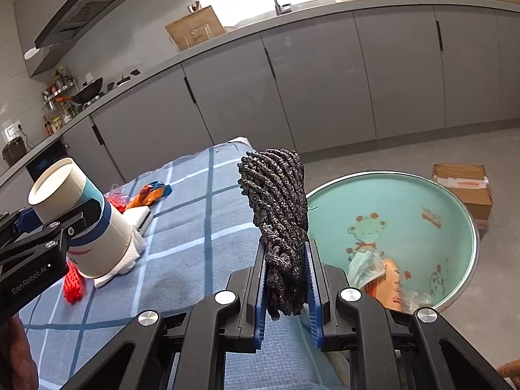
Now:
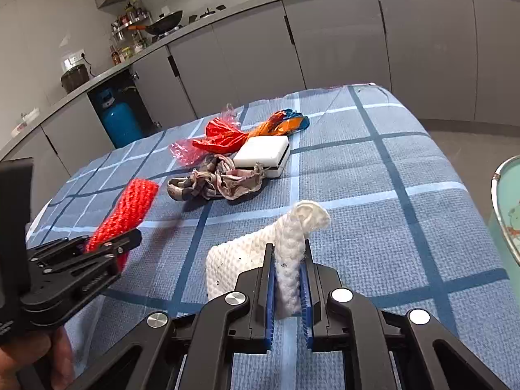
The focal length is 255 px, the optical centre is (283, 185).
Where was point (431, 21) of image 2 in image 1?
[316, 56]
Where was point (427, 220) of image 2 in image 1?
[218, 256]
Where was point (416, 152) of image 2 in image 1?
[232, 202]
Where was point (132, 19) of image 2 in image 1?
[60, 87]
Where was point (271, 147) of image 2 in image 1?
[135, 216]
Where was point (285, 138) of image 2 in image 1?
[146, 207]
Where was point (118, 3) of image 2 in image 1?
[47, 71]
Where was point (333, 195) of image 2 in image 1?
[167, 246]
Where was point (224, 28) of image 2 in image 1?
[136, 95]
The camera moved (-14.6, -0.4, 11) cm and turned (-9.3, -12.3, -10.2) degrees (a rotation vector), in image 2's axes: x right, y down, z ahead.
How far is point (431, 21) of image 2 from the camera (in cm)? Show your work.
In image 1: (316, 56)
Lens distortion: too large to triangulate
Depth by eye ≈ 75.2 cm
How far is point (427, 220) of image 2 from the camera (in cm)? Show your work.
In image 1: (218, 256)
Lens distortion: too large to triangulate
Depth by eye ≈ 19.1 cm
